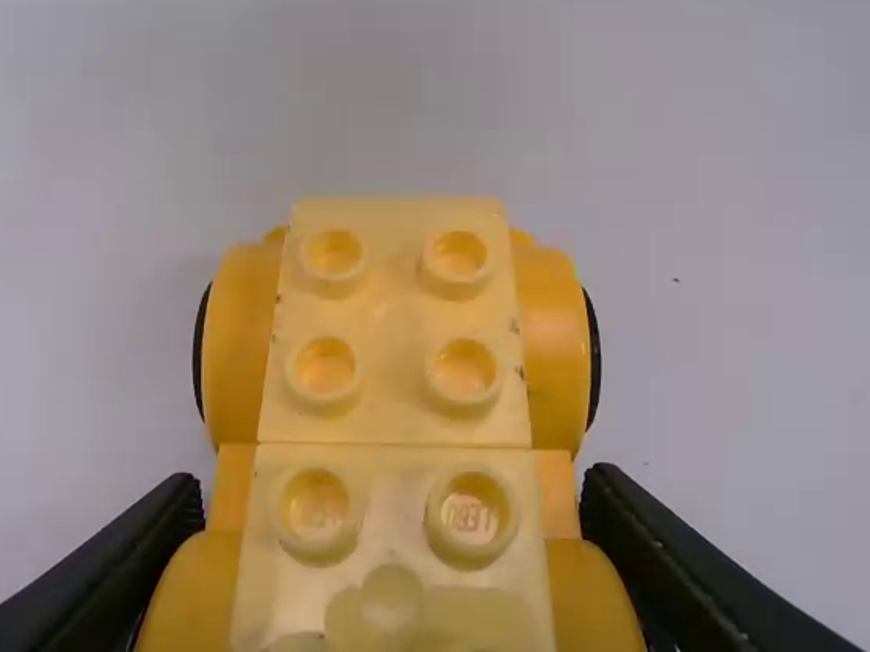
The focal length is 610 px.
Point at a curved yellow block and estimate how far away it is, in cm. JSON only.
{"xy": [550, 293], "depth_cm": 9.0}
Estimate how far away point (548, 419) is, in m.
0.088
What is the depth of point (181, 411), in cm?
11.4
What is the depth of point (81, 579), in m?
0.062
